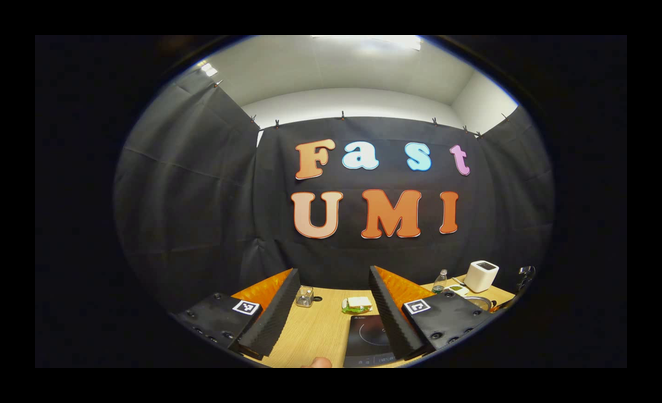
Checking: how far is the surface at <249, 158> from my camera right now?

931mm

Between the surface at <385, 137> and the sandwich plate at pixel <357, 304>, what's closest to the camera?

the sandwich plate at pixel <357, 304>

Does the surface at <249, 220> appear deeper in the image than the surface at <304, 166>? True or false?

false

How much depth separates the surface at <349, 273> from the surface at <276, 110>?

1335mm

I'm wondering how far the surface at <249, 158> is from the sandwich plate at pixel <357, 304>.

1223mm

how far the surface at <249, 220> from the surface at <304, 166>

570mm

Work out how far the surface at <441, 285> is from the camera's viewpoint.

409mm

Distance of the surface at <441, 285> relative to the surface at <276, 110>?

3349mm

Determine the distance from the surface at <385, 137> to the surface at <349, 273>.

1084mm

